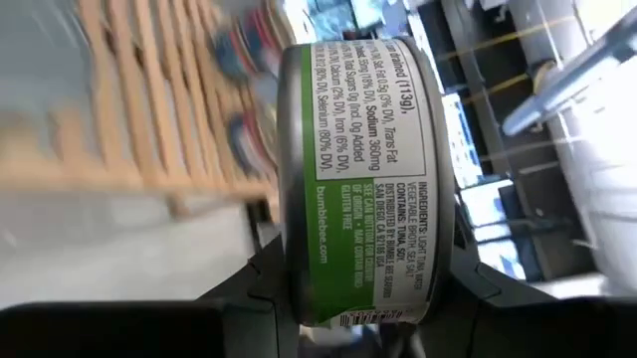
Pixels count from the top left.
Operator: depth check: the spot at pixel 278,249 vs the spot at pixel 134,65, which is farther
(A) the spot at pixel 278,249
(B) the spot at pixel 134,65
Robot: B
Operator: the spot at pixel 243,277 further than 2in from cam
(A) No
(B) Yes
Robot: B
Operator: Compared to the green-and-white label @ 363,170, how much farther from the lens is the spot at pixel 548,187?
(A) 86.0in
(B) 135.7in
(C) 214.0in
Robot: B
